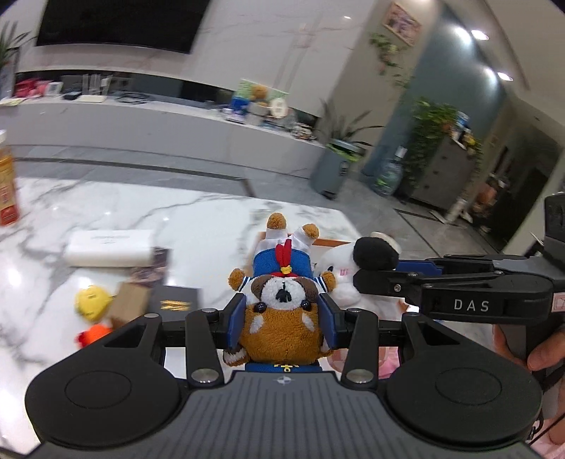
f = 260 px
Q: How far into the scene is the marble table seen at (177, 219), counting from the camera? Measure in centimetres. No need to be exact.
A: Approximately 51 centimeters.
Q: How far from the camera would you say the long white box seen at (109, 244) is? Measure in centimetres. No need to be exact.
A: Approximately 34 centimeters.
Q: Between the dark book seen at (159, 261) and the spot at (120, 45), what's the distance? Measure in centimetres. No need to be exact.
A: Approximately 166 centimeters.
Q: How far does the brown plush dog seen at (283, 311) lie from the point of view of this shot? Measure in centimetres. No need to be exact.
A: Approximately 12 centimeters.
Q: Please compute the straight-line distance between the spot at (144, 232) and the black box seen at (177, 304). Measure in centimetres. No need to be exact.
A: Approximately 13 centimeters.
